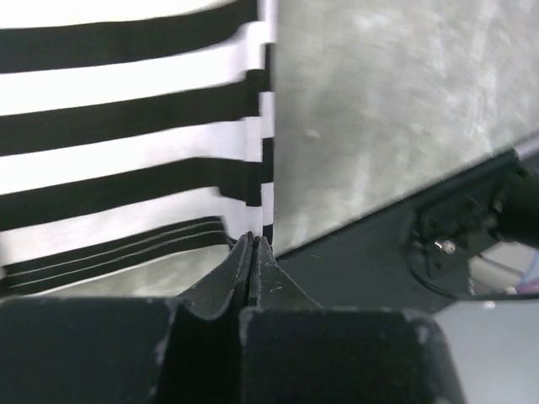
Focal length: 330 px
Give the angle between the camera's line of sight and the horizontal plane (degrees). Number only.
66
